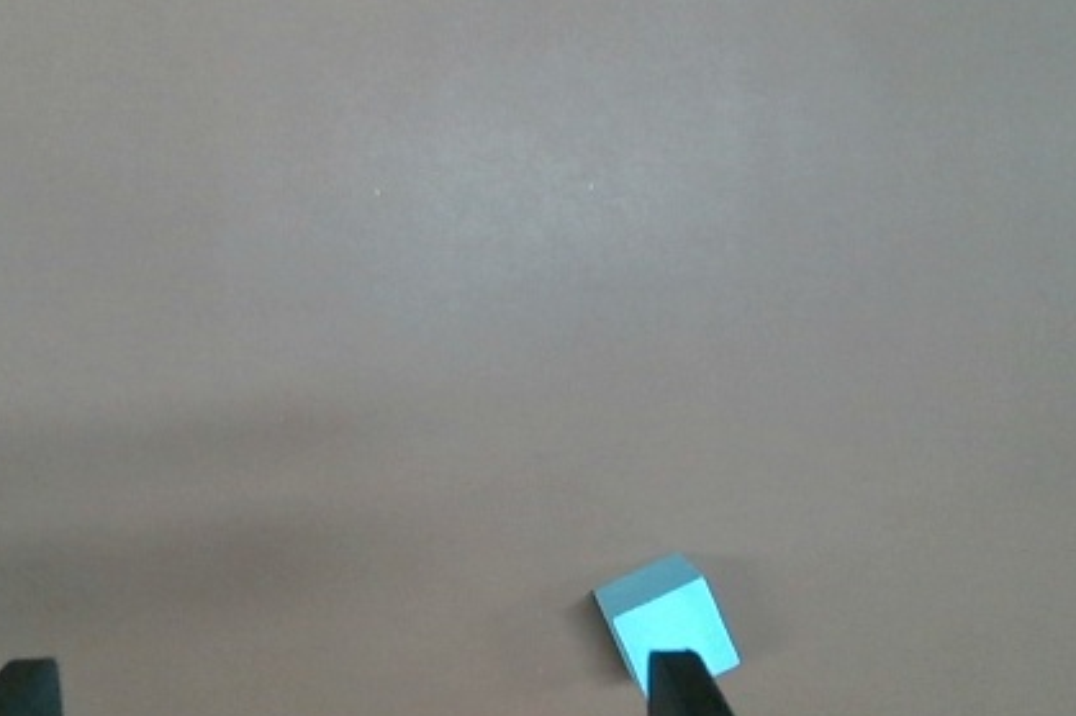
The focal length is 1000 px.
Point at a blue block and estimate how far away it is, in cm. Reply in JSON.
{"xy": [661, 606], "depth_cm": 58.9}
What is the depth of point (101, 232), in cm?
63.0
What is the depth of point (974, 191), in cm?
64.7
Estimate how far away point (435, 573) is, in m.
0.643
